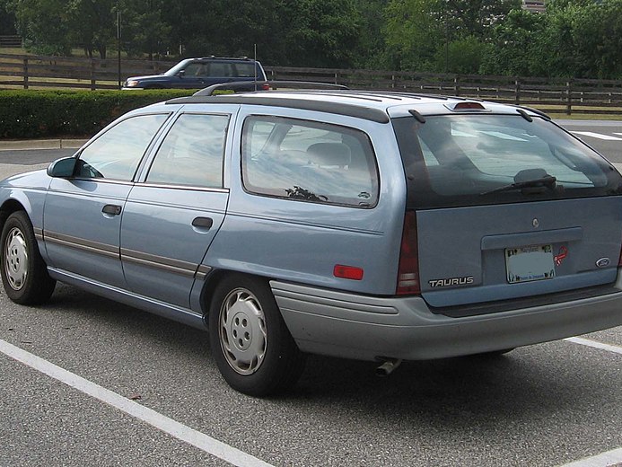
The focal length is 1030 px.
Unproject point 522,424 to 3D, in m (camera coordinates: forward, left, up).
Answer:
(4.82, -0.99, -0.90)

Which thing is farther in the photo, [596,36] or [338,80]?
[596,36]

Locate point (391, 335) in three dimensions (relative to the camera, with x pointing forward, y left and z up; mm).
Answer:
(4561, -359, -453)

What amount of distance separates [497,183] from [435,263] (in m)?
0.55

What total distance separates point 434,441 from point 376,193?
1141 mm

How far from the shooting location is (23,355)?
231 inches

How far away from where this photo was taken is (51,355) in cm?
590

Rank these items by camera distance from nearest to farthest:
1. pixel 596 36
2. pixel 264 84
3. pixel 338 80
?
pixel 264 84 → pixel 338 80 → pixel 596 36

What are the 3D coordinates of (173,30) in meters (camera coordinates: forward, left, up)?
(75.17, 10.05, 14.81)

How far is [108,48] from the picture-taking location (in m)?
77.1

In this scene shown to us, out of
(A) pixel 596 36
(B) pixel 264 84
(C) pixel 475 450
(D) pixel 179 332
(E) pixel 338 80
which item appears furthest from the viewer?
(A) pixel 596 36

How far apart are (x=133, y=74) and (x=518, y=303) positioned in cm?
3627

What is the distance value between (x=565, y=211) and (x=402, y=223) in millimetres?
961

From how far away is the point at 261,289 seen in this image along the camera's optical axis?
5.06 m

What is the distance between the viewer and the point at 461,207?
4716 mm

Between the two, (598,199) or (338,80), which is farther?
(338,80)

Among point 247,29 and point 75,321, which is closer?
point 75,321

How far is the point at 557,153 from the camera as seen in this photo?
531cm

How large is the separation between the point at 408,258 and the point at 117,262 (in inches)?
85.6

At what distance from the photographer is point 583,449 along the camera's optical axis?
14.6 ft

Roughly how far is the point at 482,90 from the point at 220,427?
38.9 meters

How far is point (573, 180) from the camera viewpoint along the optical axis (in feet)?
16.9

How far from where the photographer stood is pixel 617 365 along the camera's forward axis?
19.1 ft
